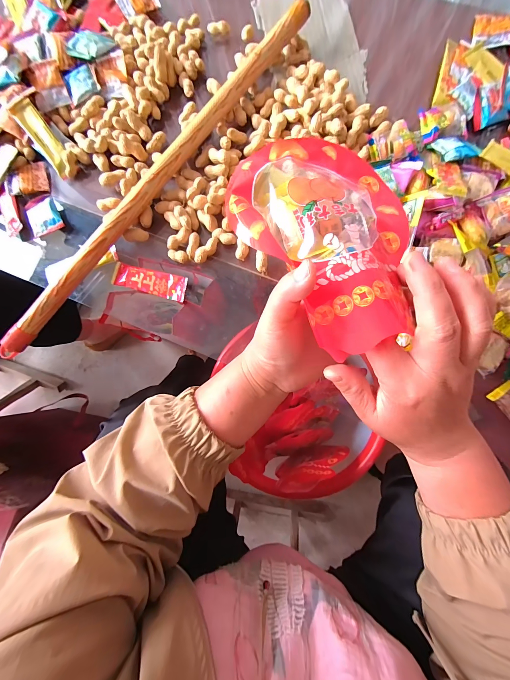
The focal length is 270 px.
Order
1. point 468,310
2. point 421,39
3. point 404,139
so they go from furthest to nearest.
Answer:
1. point 421,39
2. point 404,139
3. point 468,310

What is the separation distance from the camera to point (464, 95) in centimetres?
35.2

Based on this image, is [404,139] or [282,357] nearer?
[282,357]

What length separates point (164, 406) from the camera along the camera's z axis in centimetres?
25.7

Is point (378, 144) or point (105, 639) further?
point (378, 144)

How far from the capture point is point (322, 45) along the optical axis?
398 millimetres

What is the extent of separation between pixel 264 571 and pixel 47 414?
0.711m

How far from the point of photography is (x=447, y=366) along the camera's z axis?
0.178 metres

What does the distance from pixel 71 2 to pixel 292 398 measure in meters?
0.749

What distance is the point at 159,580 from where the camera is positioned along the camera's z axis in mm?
235

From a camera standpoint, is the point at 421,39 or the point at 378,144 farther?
the point at 421,39

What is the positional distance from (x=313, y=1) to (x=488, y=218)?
420 mm

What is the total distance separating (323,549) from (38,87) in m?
1.128

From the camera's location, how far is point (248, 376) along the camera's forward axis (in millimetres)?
239

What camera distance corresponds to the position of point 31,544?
0.215 m

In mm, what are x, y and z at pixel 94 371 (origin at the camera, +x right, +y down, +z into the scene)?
(-526, 102, 871)

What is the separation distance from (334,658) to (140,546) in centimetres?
18.0

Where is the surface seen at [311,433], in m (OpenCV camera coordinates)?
(0.113, 0.187, 0.533)

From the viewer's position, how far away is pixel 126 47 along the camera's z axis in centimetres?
39.6

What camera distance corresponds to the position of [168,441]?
0.233 meters

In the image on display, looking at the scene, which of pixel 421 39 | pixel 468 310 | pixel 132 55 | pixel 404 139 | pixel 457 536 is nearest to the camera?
pixel 468 310

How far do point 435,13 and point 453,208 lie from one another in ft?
1.735

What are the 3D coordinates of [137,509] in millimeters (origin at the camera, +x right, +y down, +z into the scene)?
(-99, 144, 226)
